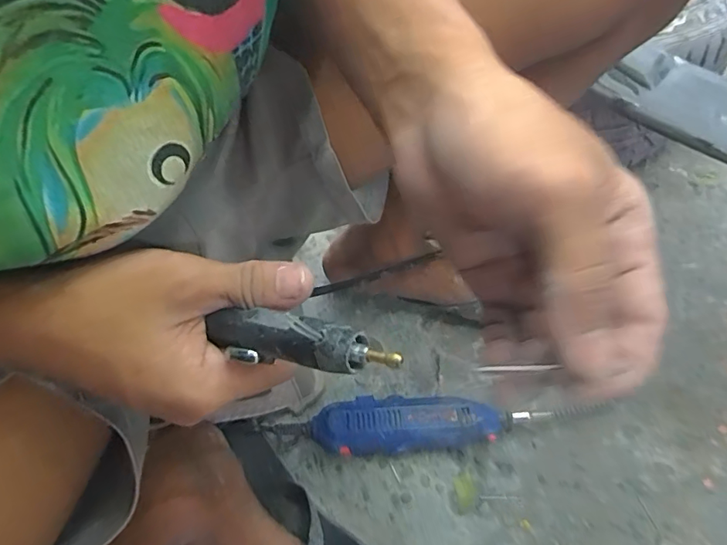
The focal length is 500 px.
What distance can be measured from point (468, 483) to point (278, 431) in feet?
0.674

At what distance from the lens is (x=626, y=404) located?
1.827 feet

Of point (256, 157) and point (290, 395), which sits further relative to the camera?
point (290, 395)

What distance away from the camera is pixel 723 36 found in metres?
0.550

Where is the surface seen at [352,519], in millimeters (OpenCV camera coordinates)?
(-11, 249, 503)

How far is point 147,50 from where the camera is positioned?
188 mm

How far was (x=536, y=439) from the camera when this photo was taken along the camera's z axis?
538 mm

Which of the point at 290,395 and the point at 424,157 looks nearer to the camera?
the point at 424,157

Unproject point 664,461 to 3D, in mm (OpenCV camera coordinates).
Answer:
(323, 202, 525)

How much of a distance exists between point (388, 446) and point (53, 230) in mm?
398

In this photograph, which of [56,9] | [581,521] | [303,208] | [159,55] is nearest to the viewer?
[56,9]

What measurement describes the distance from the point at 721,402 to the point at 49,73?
682 millimetres

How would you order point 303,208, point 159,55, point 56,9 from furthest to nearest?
point 303,208 → point 159,55 → point 56,9

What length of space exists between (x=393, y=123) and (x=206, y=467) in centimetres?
36.7

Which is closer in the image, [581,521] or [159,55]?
[159,55]

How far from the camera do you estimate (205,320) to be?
22.9 cm

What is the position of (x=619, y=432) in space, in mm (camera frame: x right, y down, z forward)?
(281, 176, 541)

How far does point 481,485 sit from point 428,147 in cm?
43.1

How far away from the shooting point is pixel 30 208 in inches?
7.14

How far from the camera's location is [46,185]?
184 millimetres

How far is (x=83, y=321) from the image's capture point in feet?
0.673

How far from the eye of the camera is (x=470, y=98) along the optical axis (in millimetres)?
177

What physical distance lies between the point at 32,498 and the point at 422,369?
1.331 feet
